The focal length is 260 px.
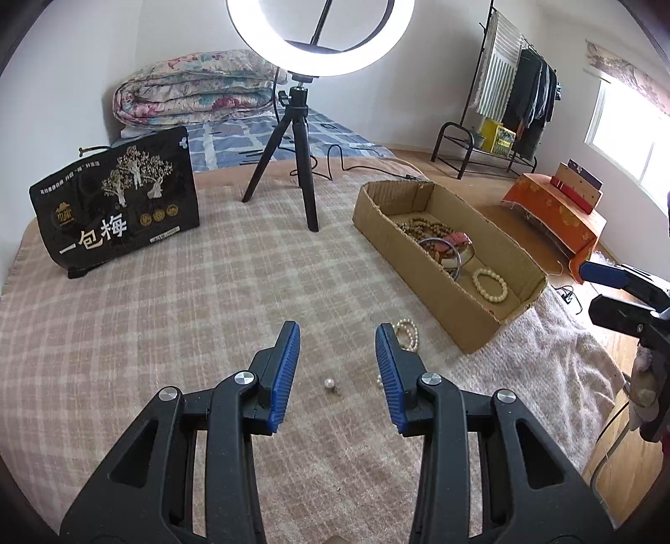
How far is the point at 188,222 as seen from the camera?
0.31 meters

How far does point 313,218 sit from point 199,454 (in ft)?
1.06

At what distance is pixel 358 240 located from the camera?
35.9cm

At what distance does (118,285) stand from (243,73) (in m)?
0.95

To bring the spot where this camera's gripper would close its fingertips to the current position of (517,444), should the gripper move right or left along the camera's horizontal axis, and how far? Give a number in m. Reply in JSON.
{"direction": "right", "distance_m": 0.048}

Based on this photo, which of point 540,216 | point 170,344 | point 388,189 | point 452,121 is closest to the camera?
point 170,344

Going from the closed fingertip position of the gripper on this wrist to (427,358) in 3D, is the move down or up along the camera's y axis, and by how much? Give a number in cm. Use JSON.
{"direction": "down", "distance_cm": 5.9}

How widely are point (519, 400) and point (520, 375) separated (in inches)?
9.64

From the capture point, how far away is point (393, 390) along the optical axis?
7.7 centimetres

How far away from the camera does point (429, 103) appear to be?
1755 mm

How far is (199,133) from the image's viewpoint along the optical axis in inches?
28.65

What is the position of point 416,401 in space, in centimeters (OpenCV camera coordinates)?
(2.5, 4.2, 6.8)

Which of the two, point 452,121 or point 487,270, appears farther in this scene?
point 452,121

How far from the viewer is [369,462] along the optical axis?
155 mm

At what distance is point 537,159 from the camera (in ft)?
7.09

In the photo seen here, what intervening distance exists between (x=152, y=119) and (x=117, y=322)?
0.95 meters

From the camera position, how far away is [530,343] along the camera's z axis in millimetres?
257

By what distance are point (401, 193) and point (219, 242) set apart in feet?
0.94

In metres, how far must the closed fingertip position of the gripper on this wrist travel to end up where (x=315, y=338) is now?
0.11

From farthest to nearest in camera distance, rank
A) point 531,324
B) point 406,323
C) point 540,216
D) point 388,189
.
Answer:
point 540,216 > point 388,189 > point 531,324 > point 406,323

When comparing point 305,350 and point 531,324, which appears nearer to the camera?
point 305,350

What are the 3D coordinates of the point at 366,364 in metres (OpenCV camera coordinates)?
(0.028, 0.091, 0.222)

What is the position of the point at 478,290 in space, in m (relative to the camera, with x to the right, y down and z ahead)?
(0.189, 0.035, 0.305)

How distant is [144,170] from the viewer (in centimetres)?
23.5

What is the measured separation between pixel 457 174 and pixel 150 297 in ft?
6.83

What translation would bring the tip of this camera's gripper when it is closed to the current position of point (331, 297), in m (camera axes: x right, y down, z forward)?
(-0.004, 0.001, 0.145)

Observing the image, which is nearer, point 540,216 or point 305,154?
point 305,154
